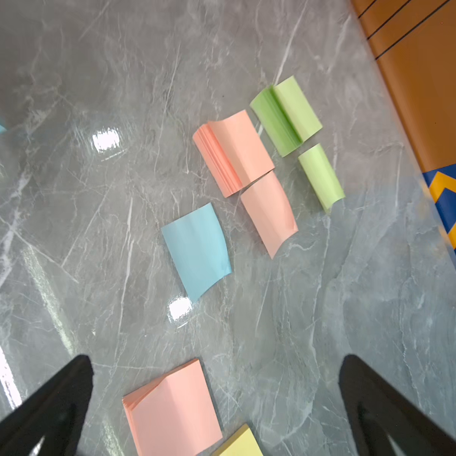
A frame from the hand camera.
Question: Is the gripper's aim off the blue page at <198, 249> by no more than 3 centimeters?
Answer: No.

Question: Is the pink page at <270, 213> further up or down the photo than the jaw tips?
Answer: Up.

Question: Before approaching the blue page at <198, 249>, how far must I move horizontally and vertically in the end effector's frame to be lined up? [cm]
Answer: 2.1 centimeters to the left, 5.7 centimeters down.

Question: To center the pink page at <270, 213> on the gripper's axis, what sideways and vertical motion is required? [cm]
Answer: 6.4 centimeters to the right, 4.3 centimeters down.

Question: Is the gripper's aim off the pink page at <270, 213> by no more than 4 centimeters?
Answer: No.

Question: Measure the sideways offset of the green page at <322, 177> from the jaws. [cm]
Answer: 13.6 centimeters to the right.

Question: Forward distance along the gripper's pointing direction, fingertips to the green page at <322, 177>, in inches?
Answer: 10.4 inches.

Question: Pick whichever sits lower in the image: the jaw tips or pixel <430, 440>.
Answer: Pixel <430, 440>.

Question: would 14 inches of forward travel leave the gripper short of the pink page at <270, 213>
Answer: No.

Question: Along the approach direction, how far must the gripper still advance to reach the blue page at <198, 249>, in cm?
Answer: 16.7 centimeters.

